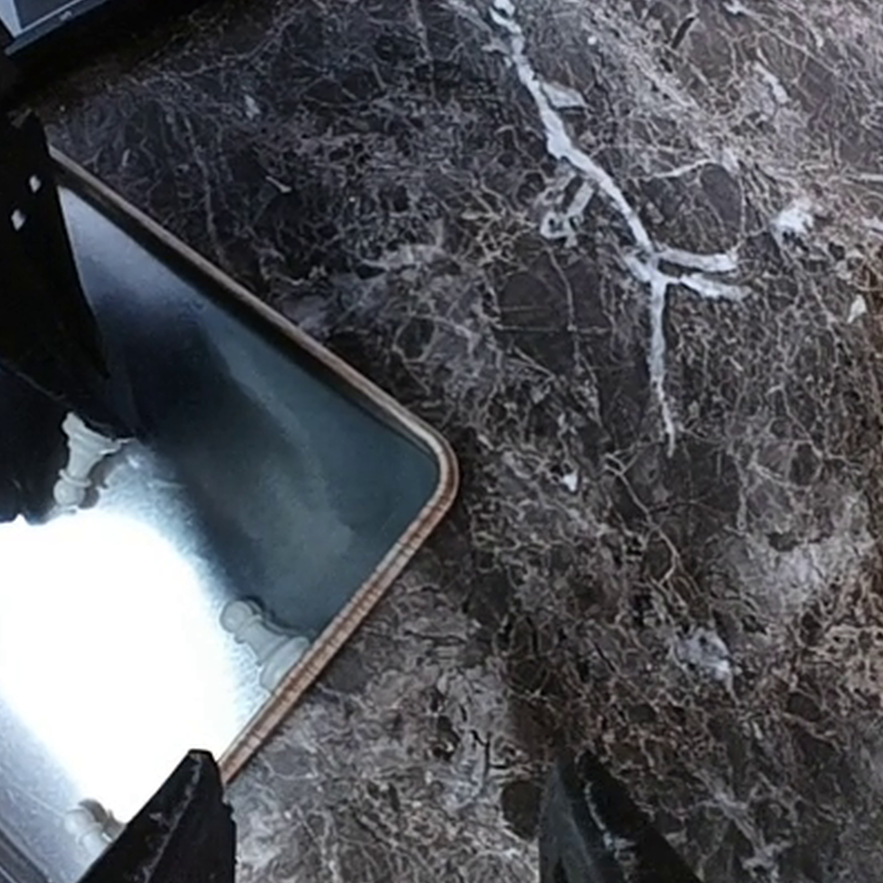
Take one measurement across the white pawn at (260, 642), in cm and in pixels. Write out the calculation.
Real span ≈ 2.2 cm
Opposite edges: (222, 611), (291, 668)
Span in pixels = sqrt((291 - 222)^2 + (668 - 611)^2) = 89 px
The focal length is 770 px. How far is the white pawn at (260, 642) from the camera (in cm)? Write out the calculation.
Distance from the camera = focal length * real span / span in pixels = 770 * 2.2 / 89 = 19.0 cm
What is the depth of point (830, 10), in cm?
20.6
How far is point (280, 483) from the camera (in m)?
0.184
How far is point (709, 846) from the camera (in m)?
0.155
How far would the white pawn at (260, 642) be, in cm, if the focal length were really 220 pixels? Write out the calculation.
Distance from the camera = focal length * real span / span in pixels = 220 * 2.2 / 89 = 5.4 cm
